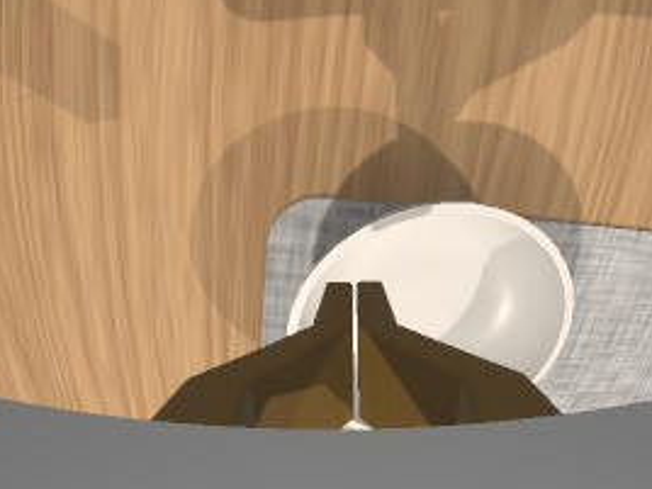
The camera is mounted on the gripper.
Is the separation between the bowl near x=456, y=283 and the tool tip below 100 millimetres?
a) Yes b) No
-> a) Yes
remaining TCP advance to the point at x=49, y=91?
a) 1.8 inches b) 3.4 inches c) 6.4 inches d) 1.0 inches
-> a) 1.8 inches
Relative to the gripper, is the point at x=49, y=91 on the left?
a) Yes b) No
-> a) Yes
